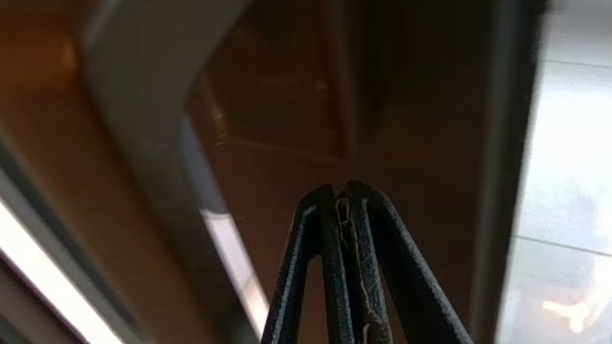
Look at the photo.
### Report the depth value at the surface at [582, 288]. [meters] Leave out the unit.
1.08

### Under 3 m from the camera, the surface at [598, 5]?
yep

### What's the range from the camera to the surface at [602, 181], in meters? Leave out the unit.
1.23

